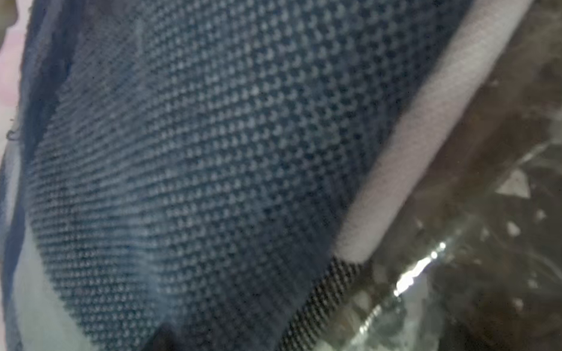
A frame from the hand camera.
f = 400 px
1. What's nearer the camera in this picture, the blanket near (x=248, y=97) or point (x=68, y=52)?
The blanket near (x=248, y=97).
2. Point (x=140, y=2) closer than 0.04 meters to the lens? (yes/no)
No.
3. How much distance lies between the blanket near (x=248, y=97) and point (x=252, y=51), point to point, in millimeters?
7 millimeters.
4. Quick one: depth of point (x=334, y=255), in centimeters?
10.7 centimeters.
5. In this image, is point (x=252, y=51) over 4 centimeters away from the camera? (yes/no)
Yes.
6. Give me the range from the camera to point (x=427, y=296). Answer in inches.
4.4 inches.
